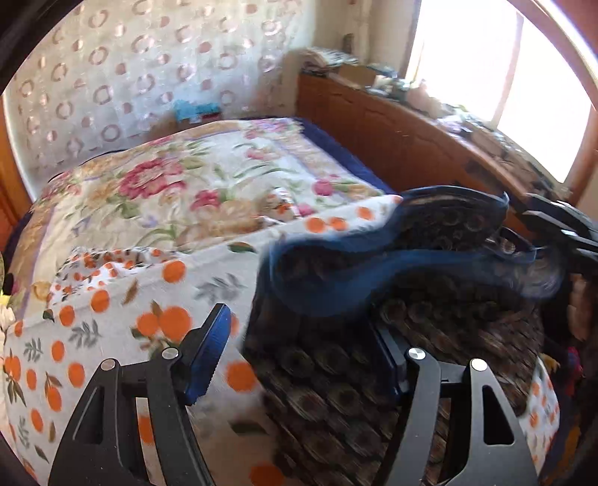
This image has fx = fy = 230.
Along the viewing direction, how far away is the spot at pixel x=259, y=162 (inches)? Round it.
30 in
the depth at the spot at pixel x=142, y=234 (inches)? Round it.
19 in
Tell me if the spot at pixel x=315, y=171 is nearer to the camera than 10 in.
no
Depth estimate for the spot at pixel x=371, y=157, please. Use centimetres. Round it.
129 cm
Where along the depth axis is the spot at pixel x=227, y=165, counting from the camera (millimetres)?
726 mm
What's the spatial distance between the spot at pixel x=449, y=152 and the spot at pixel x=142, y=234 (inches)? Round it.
51 in
